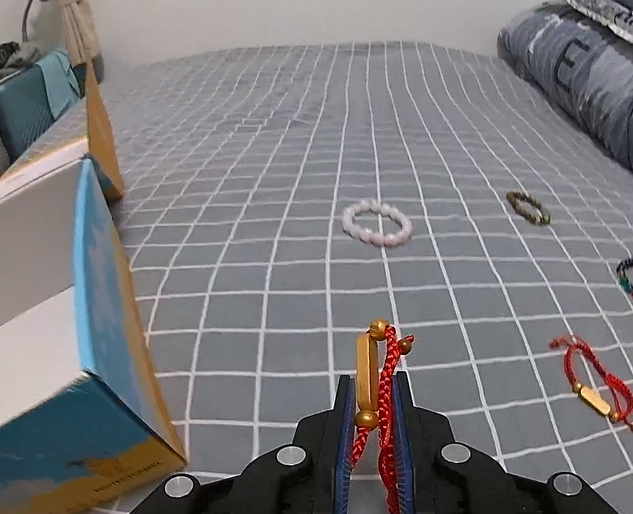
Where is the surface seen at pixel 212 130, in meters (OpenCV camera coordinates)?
(-0.202, -0.243, 0.644)

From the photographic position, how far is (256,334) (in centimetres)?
26.0

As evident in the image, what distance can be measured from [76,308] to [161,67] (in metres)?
1.178

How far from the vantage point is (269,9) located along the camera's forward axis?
0.975m

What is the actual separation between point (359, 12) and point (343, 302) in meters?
1.080

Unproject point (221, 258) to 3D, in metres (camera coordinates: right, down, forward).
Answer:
(-0.088, 0.000, 0.330)

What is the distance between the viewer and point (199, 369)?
24.0 centimetres

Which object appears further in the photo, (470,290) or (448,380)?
(470,290)

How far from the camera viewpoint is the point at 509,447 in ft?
0.577

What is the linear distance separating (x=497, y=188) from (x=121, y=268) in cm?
43.7

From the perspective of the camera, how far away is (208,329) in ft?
0.873

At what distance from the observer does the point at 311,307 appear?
27.7cm

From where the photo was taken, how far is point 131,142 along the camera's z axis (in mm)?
651

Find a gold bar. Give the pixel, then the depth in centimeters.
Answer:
[374,380], 11.3 centimeters

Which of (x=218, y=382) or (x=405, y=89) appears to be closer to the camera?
(x=218, y=382)

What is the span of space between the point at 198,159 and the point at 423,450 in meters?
0.545

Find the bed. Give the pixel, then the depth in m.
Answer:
[315, 121], 0.635 m

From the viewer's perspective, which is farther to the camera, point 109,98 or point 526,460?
point 109,98

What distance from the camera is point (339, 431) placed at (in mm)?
83
